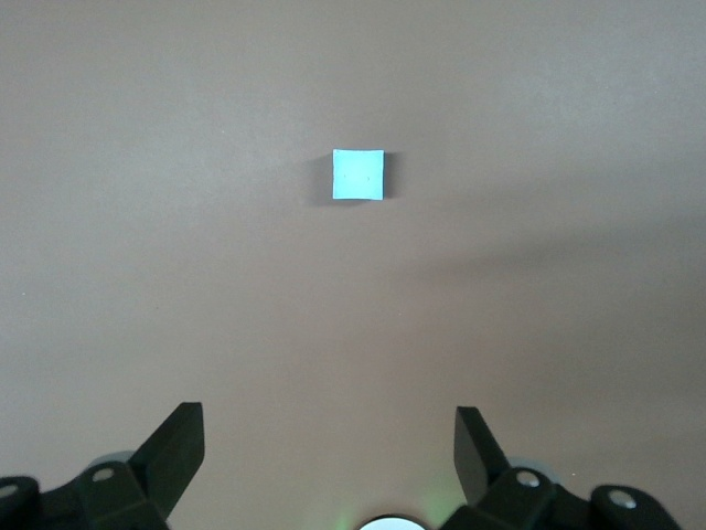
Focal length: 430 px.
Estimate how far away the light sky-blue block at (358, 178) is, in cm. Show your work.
Actual size: about 6.0 cm
Edges: (358, 150), (358, 199)
Apparent size = 199 - 150 = 49 px
Depth = focal length * actual size / apparent size = 430 * 6.0 / 49 = 52.7 cm
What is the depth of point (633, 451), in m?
0.646
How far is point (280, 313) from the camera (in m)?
0.615
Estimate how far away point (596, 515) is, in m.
0.096
